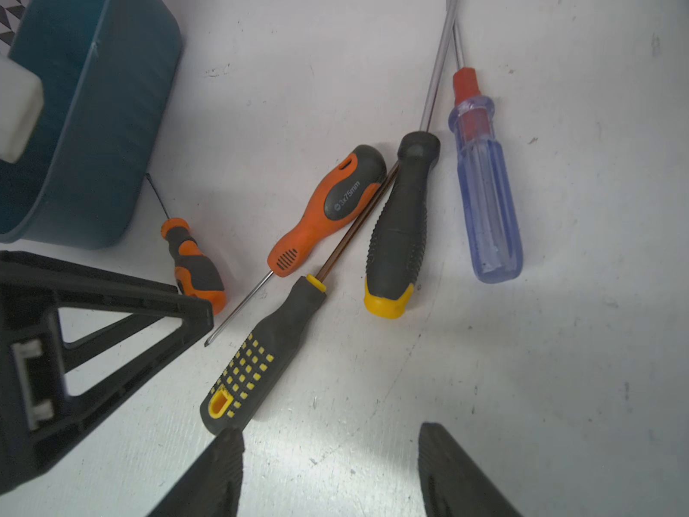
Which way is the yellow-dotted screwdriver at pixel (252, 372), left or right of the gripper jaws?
left
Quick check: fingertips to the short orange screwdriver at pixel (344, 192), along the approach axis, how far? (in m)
around 0.089 m
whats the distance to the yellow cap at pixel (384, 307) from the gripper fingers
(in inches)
around 2.3 in
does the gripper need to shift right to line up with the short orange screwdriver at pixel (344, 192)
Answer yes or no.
yes
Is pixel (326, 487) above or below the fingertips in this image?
below
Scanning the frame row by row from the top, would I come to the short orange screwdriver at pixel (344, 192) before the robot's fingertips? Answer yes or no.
yes
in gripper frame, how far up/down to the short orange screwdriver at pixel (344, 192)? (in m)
up by 0.054 m
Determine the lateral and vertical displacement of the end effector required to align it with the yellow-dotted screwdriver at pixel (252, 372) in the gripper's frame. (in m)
left by 0.034 m, down by 0.023 m
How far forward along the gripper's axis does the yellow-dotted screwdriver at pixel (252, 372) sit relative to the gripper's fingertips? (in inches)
around 1.9 in
